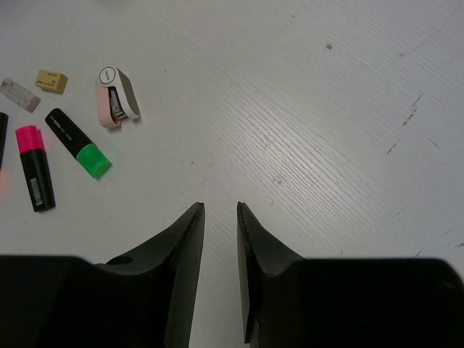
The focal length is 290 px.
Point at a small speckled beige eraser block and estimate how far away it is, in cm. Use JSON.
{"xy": [52, 81], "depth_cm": 34.7}
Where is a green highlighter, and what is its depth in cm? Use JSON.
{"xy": [69, 134], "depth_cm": 32.9}
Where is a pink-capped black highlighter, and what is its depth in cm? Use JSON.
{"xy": [31, 146], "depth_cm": 33.6}
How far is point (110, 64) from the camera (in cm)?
35.0
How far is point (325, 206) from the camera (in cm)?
28.2
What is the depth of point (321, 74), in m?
0.302
